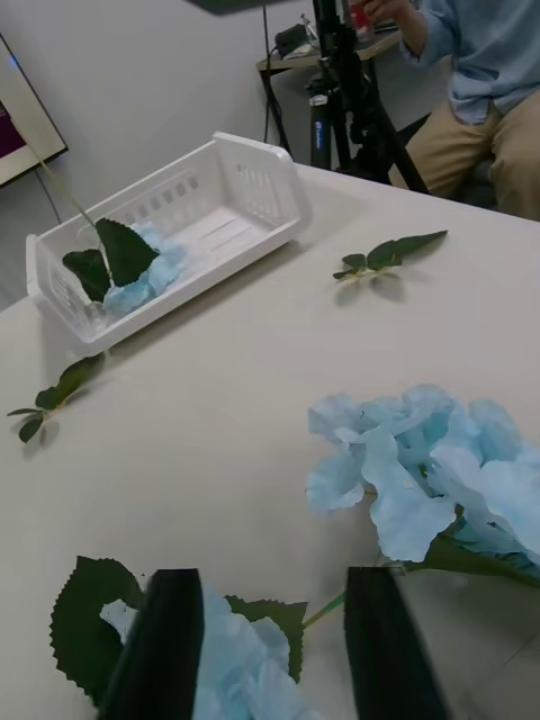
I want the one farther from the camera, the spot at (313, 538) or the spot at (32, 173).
The spot at (32, 173).
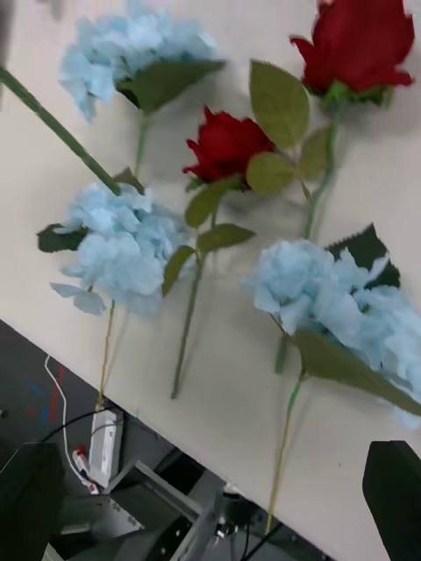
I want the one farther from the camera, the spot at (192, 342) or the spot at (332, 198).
The spot at (192, 342).
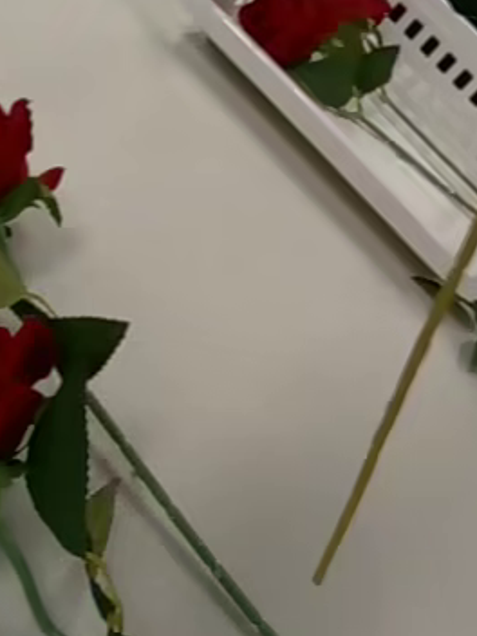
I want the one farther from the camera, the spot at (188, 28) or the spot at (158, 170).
The spot at (188, 28).
